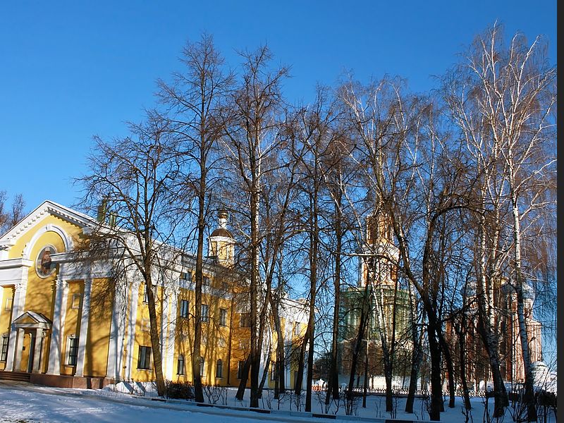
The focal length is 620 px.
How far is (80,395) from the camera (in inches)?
867

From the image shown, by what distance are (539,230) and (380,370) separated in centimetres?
3233

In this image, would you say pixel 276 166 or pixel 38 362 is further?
pixel 38 362

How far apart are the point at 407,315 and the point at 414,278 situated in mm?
8594

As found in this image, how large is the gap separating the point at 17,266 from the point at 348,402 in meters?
24.9

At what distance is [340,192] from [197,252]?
5783 millimetres

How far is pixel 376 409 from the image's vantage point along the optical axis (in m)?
23.1

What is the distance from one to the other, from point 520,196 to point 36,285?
27.0 m

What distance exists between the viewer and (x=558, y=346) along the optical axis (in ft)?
27.9

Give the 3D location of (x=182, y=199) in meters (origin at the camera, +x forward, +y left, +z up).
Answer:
(21.42, 3.43, 0.42)

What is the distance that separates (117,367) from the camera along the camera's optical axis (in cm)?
3072

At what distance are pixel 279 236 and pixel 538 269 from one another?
335 inches

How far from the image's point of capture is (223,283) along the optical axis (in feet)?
80.9

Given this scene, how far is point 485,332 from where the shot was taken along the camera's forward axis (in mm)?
19542

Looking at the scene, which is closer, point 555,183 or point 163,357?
point 555,183

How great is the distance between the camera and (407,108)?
77.2 ft

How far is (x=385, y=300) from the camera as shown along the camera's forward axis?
80.8 ft

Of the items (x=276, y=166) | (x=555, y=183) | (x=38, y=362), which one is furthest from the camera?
(x=38, y=362)

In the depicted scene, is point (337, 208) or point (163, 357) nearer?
point (337, 208)

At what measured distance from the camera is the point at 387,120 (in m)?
22.6

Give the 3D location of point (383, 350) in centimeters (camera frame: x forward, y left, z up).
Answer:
(2395, -390, -534)

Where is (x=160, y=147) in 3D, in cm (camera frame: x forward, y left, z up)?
(2222, 434, 228)

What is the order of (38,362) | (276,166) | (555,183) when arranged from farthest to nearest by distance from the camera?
(38,362)
(276,166)
(555,183)
